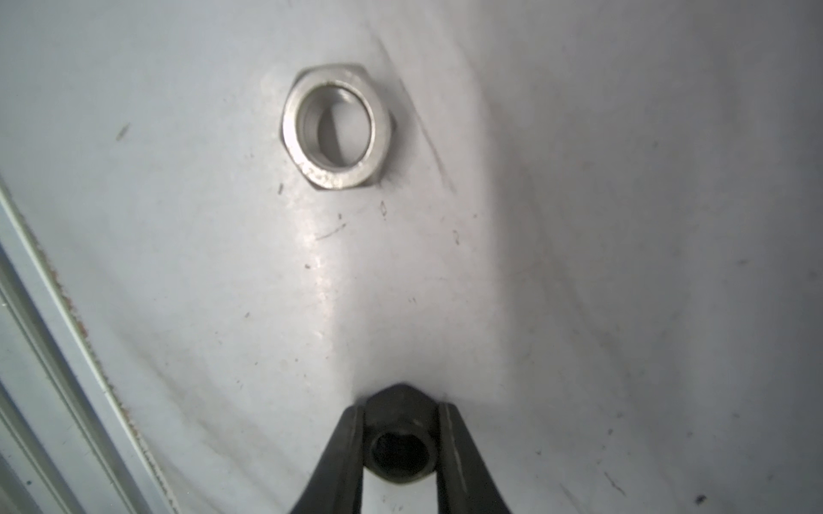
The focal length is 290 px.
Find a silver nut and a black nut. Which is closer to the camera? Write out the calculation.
Silver nut: at (327, 84), depth ≈ 6.2 cm
Black nut: at (401, 441), depth ≈ 9.1 cm
Comparison: 6.2 < 9.1
Answer: silver nut
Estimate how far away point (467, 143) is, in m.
0.07
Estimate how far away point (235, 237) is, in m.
0.08
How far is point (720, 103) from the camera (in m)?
0.07
